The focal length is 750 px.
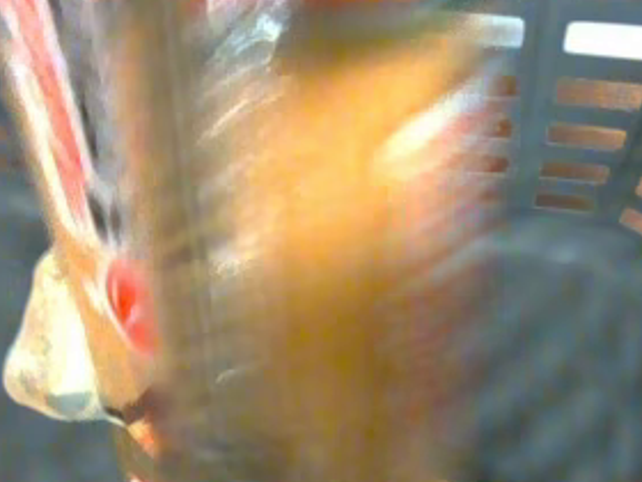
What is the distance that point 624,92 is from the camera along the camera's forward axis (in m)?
0.196

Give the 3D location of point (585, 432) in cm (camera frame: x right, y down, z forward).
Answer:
(9.7, 7.0, 26.1)

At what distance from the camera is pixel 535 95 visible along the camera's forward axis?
0.678 ft

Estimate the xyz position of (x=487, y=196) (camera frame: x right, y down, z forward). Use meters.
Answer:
(0.061, -0.016, 0.272)

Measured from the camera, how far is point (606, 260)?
274mm

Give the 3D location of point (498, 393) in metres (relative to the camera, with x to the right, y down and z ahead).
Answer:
(0.067, 0.057, 0.271)

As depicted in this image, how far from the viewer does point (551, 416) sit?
26.5 cm

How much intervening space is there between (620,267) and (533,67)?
111mm

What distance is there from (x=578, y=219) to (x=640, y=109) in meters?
0.071

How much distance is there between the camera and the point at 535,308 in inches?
10.88

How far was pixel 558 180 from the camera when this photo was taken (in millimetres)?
247

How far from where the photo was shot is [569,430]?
0.862 ft

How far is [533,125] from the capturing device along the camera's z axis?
22.1cm

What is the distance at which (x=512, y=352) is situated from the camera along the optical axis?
0.900 feet
